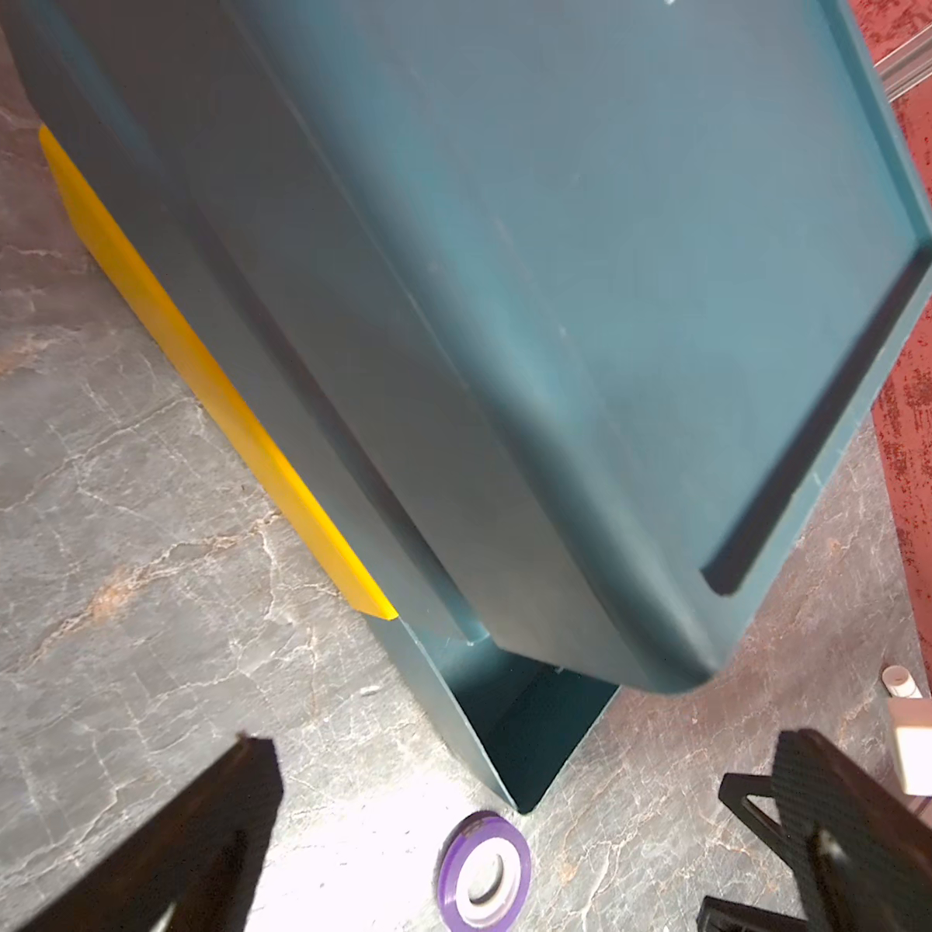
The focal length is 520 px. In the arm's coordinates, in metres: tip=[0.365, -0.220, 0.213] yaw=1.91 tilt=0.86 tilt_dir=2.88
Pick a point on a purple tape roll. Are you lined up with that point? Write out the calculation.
Purple tape roll: pixel (489, 846)
Where the gripper would land if lowered vertically: (307, 646)
Gap right in the picture ≈ 0.103 m
Gap up in the picture ≈ -0.106 m
Picture right, in the arm's axes = (cos(yaw), sin(yaw)) = (cos(1.91), sin(1.91)) = (-0.333, 0.943)
Picture up, in the arm's axes = (-sin(yaw), cos(yaw)) = (-0.943, -0.333)
Move = gap right · picture right + gap up · picture up = 0.103 · (-0.333, 0.943) + (-0.106) · (-0.943, -0.333) = (0.066, 0.132) m
New position = tip + move = (0.365, -0.220) + (0.066, 0.132) = (0.431, -0.088) m
Length of the move = √(0.066² + 0.132²) = 0.148 m
Lined up (within 0.02 m)? 0.148 ≥ 0.02, so no
